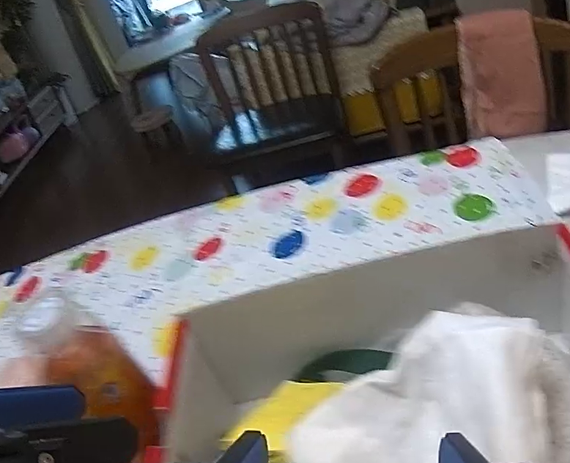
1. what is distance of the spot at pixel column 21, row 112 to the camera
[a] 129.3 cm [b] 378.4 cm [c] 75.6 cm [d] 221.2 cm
b
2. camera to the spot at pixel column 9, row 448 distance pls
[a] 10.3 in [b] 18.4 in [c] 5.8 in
c
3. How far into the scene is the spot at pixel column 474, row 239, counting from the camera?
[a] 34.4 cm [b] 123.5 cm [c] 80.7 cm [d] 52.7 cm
a
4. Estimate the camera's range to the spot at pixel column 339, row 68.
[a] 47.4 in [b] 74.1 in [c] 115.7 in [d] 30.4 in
b
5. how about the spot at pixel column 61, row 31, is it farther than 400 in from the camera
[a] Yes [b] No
b
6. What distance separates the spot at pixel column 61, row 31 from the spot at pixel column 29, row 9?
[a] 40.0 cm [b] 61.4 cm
a
